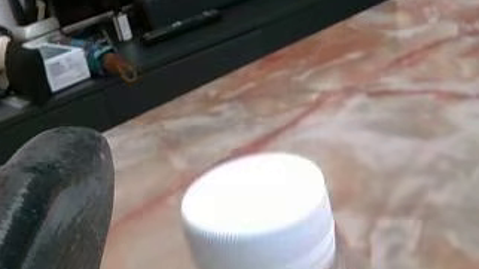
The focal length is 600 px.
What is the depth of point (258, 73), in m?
0.565
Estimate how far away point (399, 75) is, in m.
0.484
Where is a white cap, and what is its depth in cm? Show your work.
Position in the image: (256, 217)
Edges: (190, 242), (333, 214)
Size in pixels = √((333 − 190)² + (242 − 214)²) = 146 px
Physical size ≈ 2.8 cm
Depth = focal length × physical size ÷ size in pixels = 600 × 2.8 ÷ 146 = 11.5 cm
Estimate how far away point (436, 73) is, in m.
0.470
